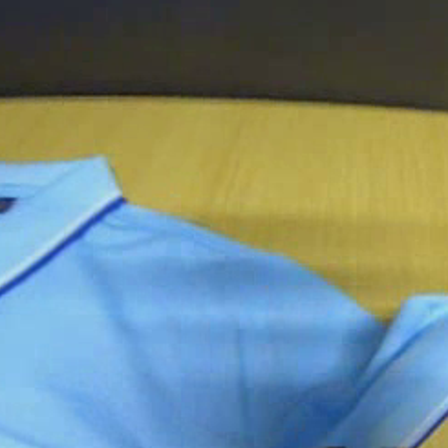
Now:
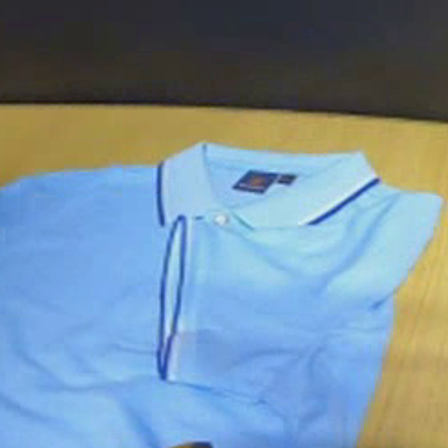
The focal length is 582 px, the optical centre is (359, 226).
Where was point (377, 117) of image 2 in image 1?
[153, 97]
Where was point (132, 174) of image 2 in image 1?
out of view
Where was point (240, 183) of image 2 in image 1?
out of view
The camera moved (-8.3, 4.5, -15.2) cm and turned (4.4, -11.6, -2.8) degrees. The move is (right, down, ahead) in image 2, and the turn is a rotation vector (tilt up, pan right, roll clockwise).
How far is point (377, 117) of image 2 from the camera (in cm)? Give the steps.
Match in image 1: (153, 97)
Lens distortion: too large to triangulate
Estimated depth ≈ 59.7 cm
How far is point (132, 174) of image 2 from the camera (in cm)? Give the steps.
Match in image 1: out of view, so can't triangulate
Estimated depth ≈ 49.3 cm
